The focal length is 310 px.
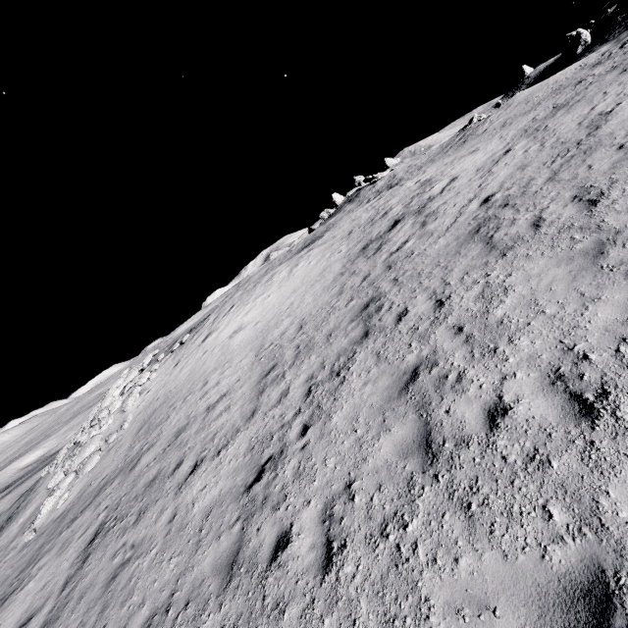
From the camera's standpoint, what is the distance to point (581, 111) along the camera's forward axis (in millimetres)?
12703

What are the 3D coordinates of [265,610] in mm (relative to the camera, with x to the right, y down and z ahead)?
(-715, 4372, 4625)

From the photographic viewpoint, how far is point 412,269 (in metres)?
10.5

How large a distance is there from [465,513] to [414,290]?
6.30 metres

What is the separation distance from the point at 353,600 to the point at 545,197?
34.1 ft

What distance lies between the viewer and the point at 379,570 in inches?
161

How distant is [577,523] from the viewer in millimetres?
3266

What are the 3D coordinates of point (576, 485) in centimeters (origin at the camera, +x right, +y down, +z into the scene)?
(293, 191, 351)

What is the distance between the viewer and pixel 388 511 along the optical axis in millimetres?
4621

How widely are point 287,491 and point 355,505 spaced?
1.71 m

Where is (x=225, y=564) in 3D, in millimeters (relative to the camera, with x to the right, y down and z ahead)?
(-1627, 4594, 5754)

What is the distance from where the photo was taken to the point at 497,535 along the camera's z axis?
3.61 meters

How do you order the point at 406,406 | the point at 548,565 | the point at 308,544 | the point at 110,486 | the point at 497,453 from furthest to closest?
1. the point at 110,486
2. the point at 406,406
3. the point at 308,544
4. the point at 497,453
5. the point at 548,565

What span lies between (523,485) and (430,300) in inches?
204

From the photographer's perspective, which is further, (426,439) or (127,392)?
(127,392)

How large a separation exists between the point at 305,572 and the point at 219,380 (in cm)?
927

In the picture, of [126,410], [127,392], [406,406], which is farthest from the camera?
[127,392]

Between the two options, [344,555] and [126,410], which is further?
[126,410]

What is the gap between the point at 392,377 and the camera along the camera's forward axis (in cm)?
688

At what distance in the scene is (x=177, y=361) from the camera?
18.4 meters

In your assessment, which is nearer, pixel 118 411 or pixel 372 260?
pixel 372 260

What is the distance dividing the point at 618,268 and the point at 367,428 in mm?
5238

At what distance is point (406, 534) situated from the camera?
4.22 m
